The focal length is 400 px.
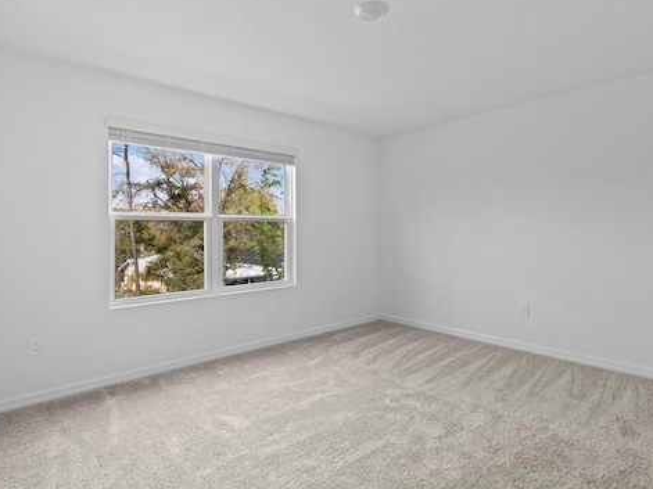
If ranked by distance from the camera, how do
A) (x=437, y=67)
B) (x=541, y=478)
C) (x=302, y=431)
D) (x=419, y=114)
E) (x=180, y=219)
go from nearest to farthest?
(x=541, y=478) → (x=302, y=431) → (x=437, y=67) → (x=180, y=219) → (x=419, y=114)

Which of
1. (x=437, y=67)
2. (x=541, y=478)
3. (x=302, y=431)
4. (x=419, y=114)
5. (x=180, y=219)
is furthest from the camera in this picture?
(x=419, y=114)

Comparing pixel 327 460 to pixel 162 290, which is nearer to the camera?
pixel 327 460

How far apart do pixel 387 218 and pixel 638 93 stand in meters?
2.80

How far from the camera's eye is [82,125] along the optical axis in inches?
119

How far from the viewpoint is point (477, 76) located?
318 cm

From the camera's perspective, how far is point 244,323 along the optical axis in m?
3.94

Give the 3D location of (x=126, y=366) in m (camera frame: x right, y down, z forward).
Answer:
(-1.58, 0.97, 3.23)

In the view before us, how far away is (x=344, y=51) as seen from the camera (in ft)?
8.98

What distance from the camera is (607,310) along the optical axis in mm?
3338

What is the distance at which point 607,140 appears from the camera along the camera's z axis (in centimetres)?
331

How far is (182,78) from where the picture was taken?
3.20 m

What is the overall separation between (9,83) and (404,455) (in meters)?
3.41

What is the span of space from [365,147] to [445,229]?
1481 millimetres

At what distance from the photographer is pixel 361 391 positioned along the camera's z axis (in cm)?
294

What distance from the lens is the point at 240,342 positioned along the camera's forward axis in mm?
3906

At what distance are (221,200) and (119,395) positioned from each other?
6.06 ft

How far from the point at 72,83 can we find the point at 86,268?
136 centimetres

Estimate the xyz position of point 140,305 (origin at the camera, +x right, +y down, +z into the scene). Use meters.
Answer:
(-1.51, 0.50, 3.30)

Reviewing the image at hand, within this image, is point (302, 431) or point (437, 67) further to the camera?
point (437, 67)

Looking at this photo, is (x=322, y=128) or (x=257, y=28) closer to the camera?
(x=257, y=28)

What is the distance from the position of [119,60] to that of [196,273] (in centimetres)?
181

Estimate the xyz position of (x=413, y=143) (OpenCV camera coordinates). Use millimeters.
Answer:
(1070, -1237, 4825)
